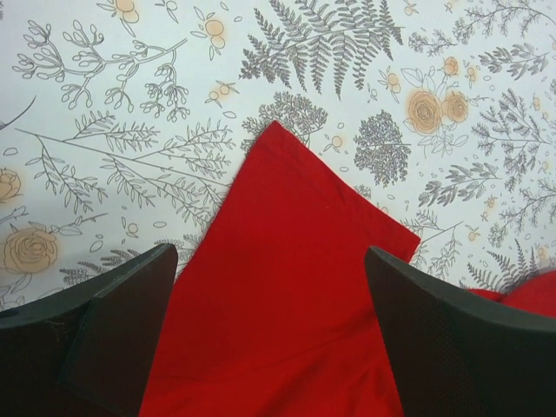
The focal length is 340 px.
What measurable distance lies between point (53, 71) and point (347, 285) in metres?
0.245

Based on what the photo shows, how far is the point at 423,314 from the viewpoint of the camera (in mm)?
92

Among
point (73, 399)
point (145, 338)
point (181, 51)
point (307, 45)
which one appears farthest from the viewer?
point (307, 45)

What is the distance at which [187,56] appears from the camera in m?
0.228

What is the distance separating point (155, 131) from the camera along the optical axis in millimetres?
220

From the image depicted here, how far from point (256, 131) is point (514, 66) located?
298 mm

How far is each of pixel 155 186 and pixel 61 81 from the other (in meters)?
0.082

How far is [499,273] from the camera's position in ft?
1.111

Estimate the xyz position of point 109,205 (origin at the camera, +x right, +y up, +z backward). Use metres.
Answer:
(-0.100, 0.004, -0.210)

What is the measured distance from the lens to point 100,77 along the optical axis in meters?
0.209

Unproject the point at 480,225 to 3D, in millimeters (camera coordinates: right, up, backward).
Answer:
(204, -14, -329)

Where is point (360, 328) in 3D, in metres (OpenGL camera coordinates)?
(0.069, -0.091, -0.265)

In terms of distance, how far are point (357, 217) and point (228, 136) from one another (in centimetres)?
11.9

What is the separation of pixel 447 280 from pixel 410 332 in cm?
24.7

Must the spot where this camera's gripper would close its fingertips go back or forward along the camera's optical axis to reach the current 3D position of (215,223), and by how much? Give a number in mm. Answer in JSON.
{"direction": "forward", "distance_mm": 82}

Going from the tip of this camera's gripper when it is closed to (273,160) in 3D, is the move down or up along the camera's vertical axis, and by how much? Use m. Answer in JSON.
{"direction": "up", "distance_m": 0.055}

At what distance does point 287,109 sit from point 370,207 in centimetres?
10.2

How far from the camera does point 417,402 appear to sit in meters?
0.096

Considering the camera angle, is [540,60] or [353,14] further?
[540,60]

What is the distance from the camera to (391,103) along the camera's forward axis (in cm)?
29.1

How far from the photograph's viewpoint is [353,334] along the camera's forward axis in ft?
0.858

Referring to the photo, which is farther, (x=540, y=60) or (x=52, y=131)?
(x=540, y=60)

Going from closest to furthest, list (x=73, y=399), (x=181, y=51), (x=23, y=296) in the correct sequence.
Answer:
(x=73, y=399)
(x=23, y=296)
(x=181, y=51)

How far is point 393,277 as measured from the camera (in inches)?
4.49

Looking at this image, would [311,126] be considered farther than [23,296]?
Yes

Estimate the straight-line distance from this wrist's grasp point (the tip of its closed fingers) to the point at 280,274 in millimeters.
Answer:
102

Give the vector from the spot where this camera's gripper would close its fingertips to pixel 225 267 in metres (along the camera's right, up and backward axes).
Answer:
(-0.030, -0.020, -0.084)
